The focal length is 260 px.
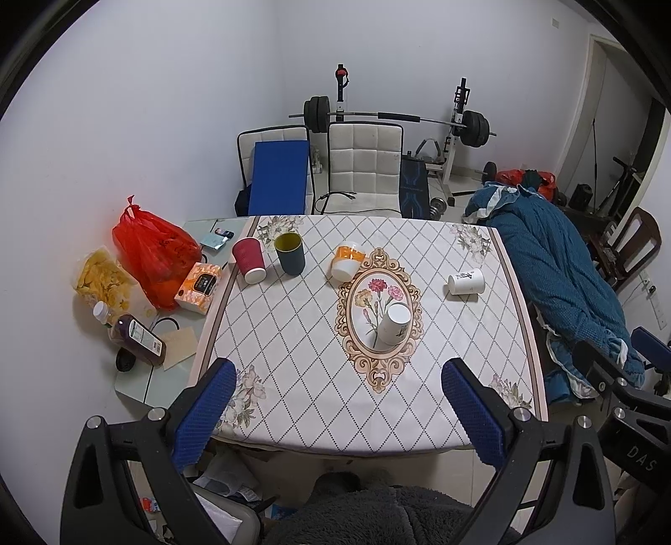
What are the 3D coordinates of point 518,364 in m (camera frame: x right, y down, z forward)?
(0.474, 0.213, 0.525)

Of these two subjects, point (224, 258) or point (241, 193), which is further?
point (241, 193)

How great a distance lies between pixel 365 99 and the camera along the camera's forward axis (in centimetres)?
188.6

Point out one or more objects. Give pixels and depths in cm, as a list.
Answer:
- white cup [394, 324]: 52.7 cm

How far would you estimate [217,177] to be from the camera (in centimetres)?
108.8

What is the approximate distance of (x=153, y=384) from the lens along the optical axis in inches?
19.88

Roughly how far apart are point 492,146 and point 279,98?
2.14 meters

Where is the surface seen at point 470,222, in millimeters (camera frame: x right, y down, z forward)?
(1051, -478, 1799)

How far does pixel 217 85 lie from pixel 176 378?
4.098 feet

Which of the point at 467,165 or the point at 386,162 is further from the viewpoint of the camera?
the point at 467,165

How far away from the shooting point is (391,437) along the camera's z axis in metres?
0.46

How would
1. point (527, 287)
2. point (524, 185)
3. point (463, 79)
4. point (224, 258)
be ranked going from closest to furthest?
point (224, 258) < point (527, 287) < point (463, 79) < point (524, 185)

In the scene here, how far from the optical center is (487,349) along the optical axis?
0.56m

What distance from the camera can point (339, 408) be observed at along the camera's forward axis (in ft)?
1.64

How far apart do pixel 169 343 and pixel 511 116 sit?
10.061 feet

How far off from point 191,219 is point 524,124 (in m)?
2.97

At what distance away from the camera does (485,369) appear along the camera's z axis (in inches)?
20.86

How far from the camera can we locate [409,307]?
646 mm
